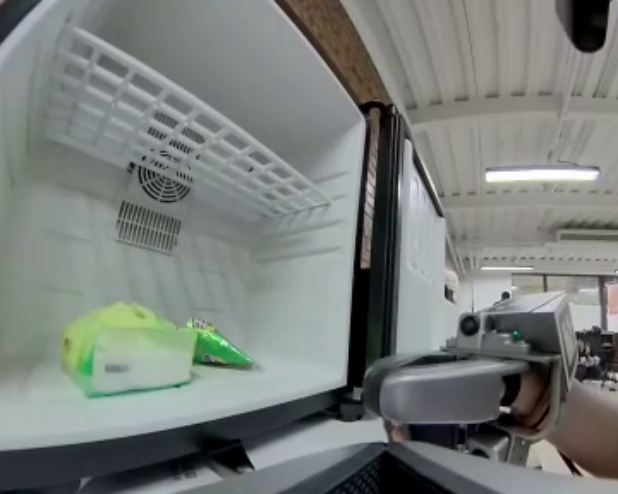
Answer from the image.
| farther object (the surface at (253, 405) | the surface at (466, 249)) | The surface at (466, 249) |
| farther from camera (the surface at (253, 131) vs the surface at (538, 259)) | The surface at (538, 259) |
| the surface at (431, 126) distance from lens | 2222 millimeters |
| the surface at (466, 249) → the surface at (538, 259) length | 1237 millimeters |
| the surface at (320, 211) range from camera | 410 millimeters |
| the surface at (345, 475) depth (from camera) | 62 millimeters |
